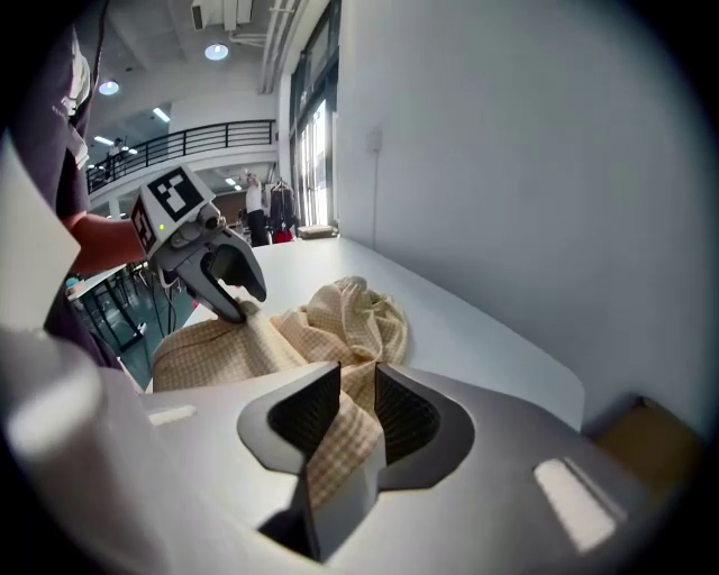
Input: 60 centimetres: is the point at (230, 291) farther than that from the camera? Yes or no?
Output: No.
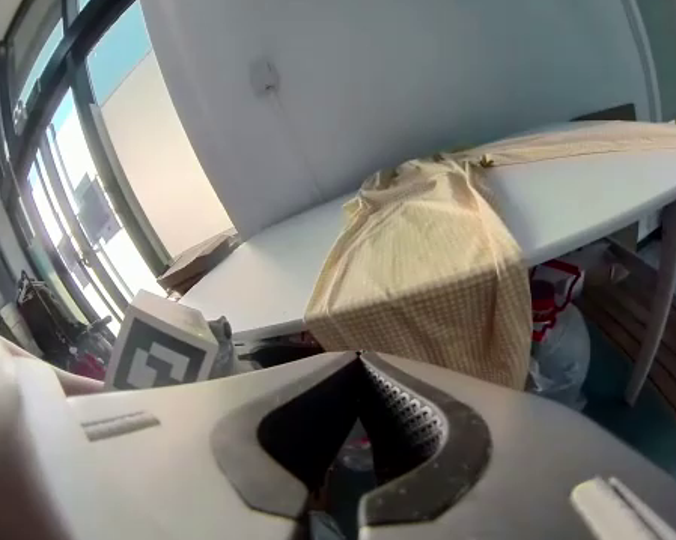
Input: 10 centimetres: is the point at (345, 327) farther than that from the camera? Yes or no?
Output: Yes.
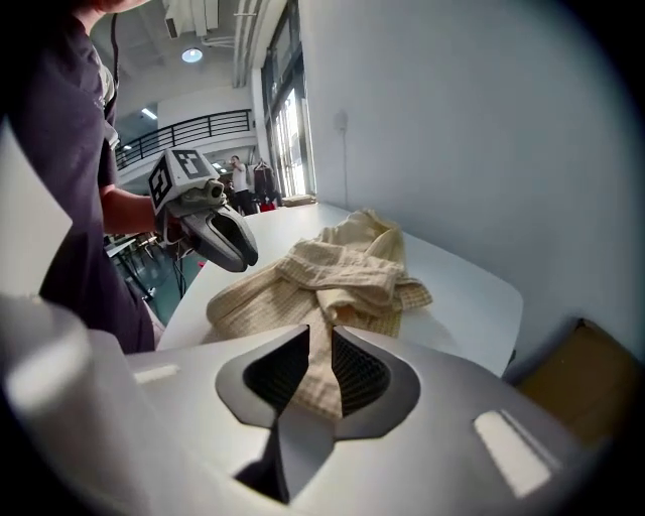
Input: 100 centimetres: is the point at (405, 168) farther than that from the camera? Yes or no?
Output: No.
